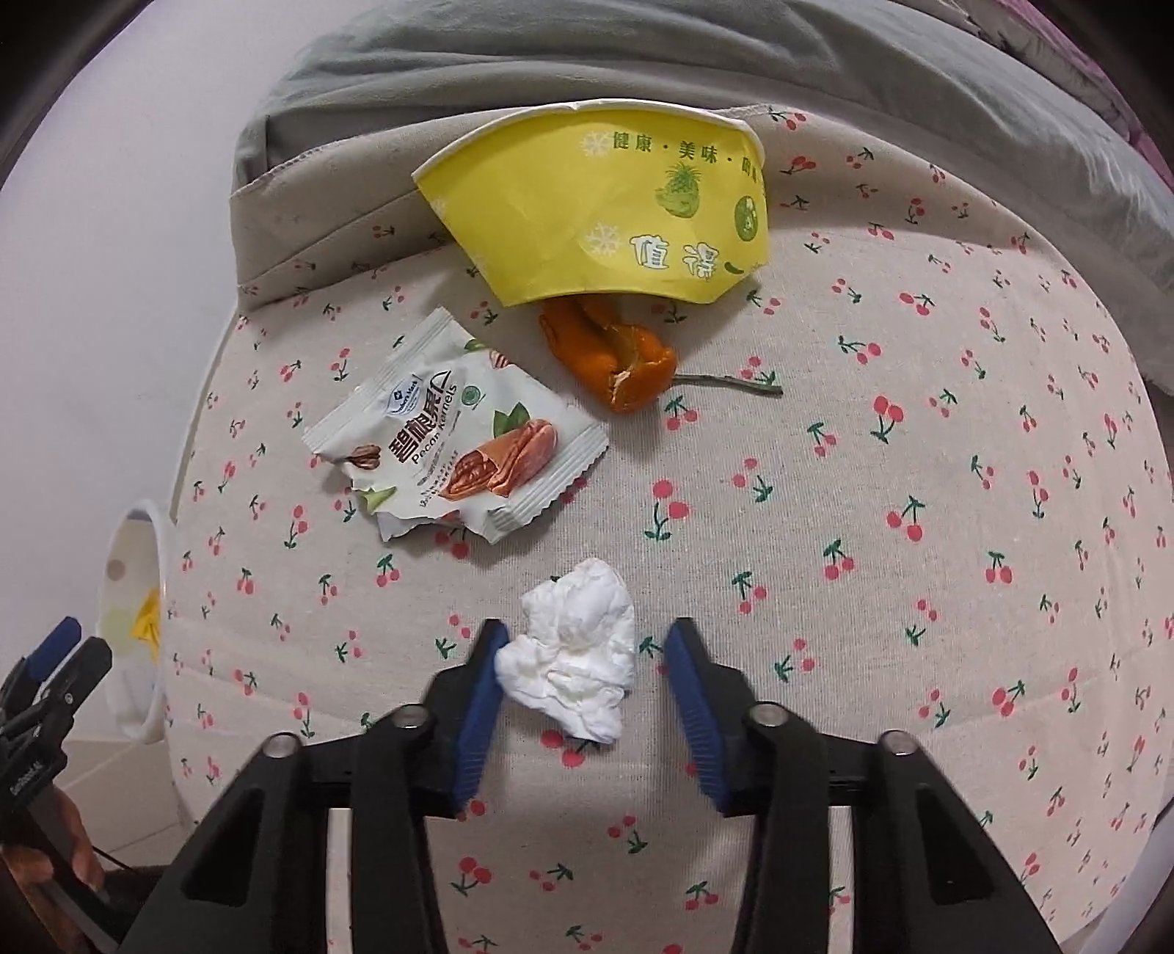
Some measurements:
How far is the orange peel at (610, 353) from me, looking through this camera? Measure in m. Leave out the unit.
0.137

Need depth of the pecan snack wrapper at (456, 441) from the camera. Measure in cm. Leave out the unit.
15.0

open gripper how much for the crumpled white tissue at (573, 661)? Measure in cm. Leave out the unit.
3.0

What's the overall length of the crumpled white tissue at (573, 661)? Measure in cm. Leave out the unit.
4.4

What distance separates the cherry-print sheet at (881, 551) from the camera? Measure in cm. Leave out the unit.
11.9

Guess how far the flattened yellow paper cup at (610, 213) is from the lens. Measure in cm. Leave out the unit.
11.3

